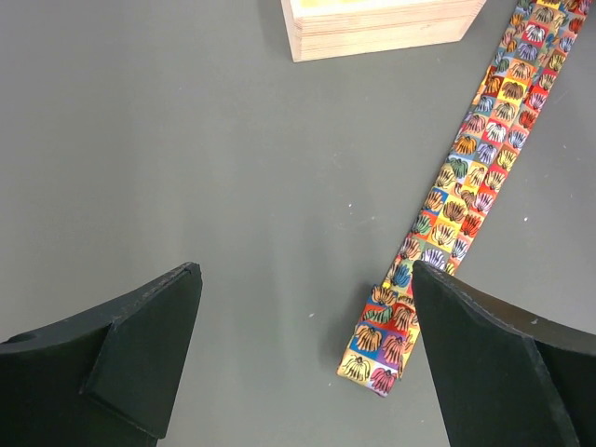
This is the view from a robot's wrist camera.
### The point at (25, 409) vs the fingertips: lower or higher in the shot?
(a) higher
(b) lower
(b) lower

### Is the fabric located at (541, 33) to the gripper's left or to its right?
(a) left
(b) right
(b) right

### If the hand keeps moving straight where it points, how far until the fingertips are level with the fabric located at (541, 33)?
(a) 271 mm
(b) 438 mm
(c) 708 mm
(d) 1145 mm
(a) 271 mm

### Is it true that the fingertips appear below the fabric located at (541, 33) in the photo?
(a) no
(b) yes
(b) yes

